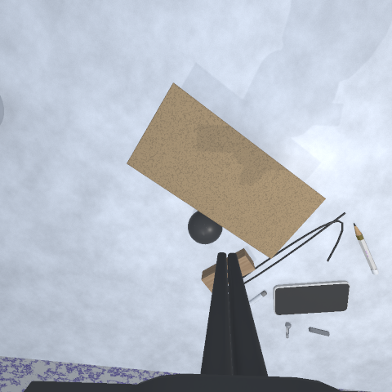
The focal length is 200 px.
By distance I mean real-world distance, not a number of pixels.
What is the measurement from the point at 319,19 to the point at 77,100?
0.362 metres

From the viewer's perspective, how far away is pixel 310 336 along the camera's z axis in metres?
0.402

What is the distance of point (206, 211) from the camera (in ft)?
0.833

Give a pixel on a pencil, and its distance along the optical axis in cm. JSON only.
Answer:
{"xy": [366, 251], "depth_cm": 32.2}

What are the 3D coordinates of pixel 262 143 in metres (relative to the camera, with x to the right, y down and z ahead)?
(0.108, -0.083, 0.307)

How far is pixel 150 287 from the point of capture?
1.362 ft

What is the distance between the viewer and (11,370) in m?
1.976

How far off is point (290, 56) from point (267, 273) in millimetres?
361

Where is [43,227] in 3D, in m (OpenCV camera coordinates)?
(-0.268, 0.057, 0.405)

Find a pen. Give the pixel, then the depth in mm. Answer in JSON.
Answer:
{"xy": [257, 297], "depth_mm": 382}

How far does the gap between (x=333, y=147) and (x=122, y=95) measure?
0.334 metres

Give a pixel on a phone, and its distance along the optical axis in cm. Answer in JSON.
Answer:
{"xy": [311, 297], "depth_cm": 36.5}

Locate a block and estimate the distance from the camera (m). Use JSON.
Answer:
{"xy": [244, 266], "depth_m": 0.347}

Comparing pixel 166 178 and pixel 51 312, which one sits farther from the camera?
pixel 51 312

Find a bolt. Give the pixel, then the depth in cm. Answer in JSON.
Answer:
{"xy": [287, 326], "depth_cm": 38.9}

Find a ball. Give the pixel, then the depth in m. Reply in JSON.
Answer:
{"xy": [203, 229], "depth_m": 0.302}

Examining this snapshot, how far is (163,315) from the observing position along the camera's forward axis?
1.417 ft

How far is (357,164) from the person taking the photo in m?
0.294

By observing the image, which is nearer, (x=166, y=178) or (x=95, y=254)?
(x=166, y=178)

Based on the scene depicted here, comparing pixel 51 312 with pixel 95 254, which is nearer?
pixel 95 254

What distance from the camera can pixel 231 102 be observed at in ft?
0.977

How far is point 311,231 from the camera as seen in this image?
13.15 inches

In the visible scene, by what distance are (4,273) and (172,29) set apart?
532mm
